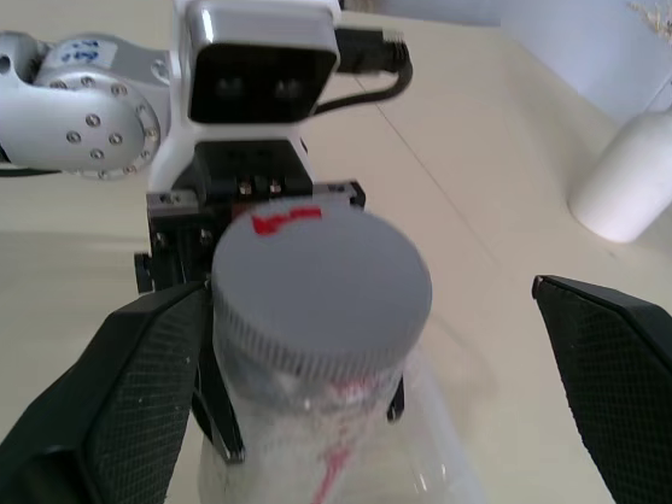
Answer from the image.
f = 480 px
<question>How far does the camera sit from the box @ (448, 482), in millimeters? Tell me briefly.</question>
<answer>I'd say 261 mm.</answer>
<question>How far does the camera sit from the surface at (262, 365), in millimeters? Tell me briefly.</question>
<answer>I'd say 93 mm.</answer>
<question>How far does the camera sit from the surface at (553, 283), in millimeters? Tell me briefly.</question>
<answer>I'd say 95 mm.</answer>
